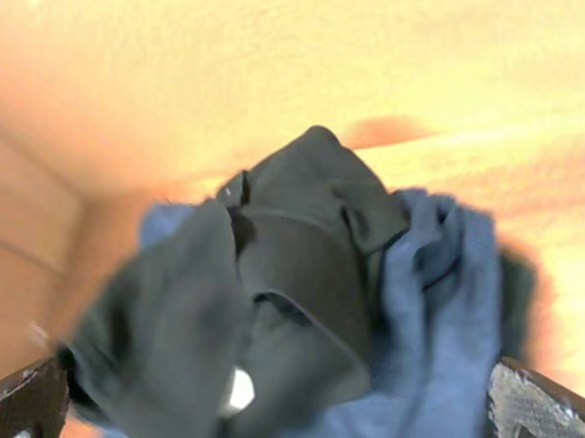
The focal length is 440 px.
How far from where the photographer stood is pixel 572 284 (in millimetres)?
334

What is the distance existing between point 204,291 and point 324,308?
0.242 feet

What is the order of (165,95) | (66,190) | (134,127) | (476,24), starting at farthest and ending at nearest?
(66,190) → (134,127) → (165,95) → (476,24)

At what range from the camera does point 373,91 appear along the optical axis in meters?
0.404

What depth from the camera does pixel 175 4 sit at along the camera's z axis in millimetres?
340

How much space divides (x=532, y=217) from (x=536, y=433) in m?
0.333

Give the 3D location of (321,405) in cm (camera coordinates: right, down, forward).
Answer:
(1.6, 10.5, 24.4)

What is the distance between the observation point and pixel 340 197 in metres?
0.276

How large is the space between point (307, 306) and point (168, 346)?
3.58 inches

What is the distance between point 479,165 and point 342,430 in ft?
0.920

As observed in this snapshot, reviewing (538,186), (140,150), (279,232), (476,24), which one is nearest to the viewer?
(279,232)

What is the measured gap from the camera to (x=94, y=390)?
24.4cm

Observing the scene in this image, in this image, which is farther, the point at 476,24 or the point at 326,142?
the point at 476,24

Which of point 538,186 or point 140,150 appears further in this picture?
point 140,150

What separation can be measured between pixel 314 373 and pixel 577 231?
0.258 metres

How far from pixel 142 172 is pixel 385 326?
404mm

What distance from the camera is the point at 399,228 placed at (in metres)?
0.271

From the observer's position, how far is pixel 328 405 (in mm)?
245

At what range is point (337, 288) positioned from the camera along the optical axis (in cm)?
23.3

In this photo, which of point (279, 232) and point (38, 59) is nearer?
point (279, 232)

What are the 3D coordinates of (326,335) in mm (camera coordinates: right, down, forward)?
(17, 60, 222)

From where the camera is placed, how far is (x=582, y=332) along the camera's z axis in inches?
12.44

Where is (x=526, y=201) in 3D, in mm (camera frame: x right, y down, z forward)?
(201, -15, 378)
